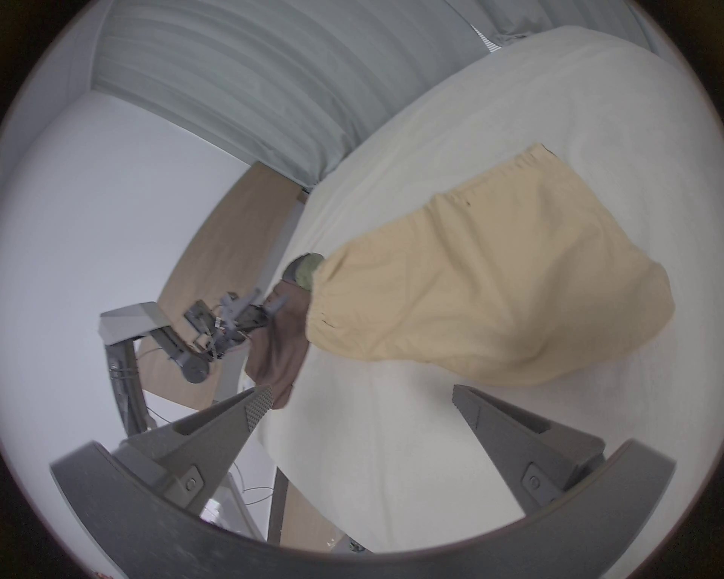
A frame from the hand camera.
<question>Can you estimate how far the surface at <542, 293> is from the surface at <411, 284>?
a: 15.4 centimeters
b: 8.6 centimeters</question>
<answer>a</answer>
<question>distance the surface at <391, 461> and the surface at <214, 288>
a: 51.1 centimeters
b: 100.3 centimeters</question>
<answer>b</answer>
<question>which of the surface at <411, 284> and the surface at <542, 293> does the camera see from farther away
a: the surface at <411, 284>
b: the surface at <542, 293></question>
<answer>a</answer>
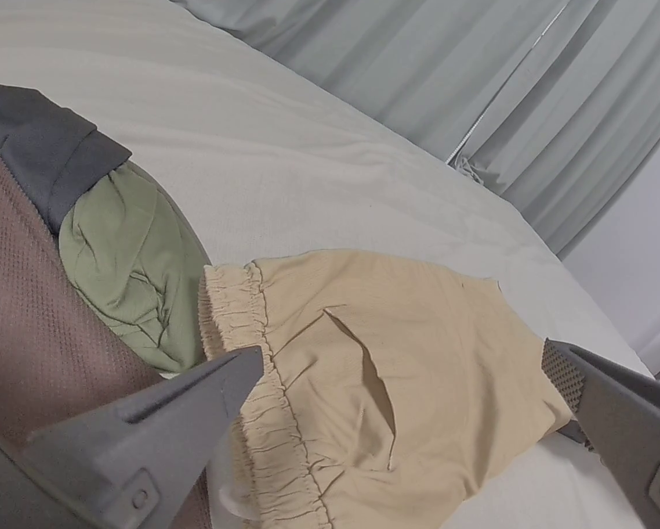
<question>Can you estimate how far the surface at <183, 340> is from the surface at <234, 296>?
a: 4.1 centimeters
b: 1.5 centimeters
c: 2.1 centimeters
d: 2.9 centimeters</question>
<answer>a</answer>
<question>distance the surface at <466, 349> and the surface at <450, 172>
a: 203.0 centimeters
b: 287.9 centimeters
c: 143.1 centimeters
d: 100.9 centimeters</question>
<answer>d</answer>
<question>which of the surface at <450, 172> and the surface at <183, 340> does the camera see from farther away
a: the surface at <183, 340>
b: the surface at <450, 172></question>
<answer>b</answer>
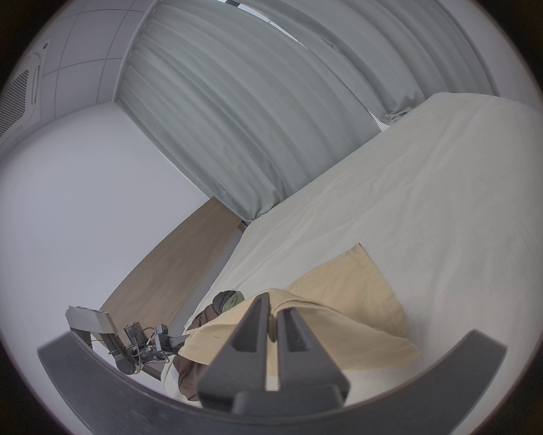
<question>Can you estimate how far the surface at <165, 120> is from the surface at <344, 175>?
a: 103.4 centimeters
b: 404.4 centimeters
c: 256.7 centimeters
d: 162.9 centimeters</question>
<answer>d</answer>
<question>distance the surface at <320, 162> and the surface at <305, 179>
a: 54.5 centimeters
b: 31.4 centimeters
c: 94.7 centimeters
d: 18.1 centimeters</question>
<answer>d</answer>
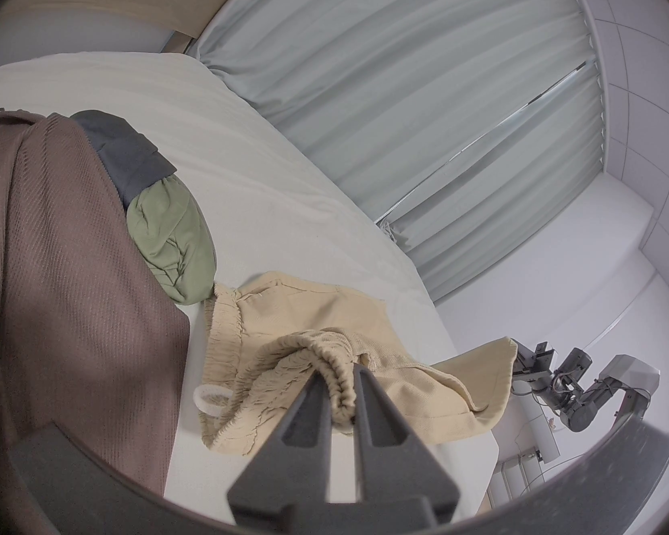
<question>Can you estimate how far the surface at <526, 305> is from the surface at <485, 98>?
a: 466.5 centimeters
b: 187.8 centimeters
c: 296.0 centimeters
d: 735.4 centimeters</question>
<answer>b</answer>
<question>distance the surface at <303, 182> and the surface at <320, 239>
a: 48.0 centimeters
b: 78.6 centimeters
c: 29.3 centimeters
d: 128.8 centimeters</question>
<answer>c</answer>
